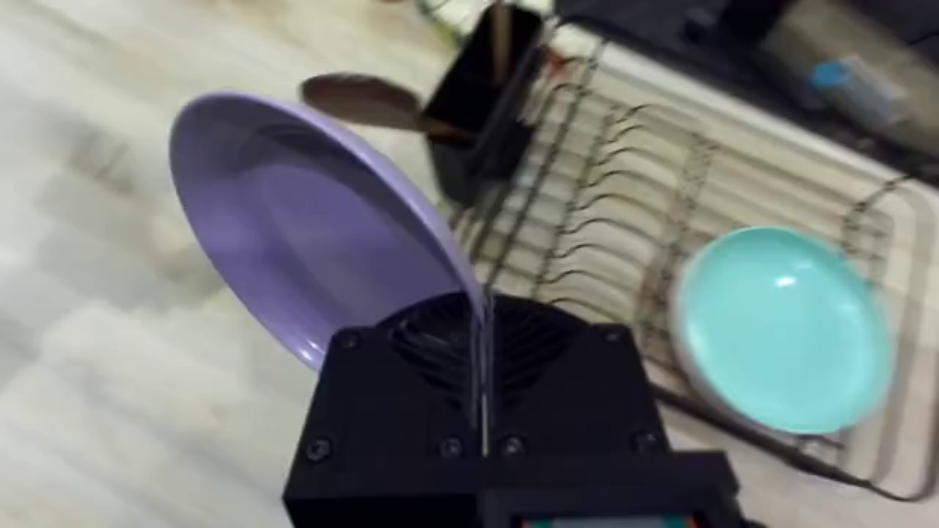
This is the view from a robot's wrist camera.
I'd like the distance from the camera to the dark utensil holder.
47.5 cm
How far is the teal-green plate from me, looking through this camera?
46.6 cm
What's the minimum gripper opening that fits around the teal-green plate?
18.5 cm
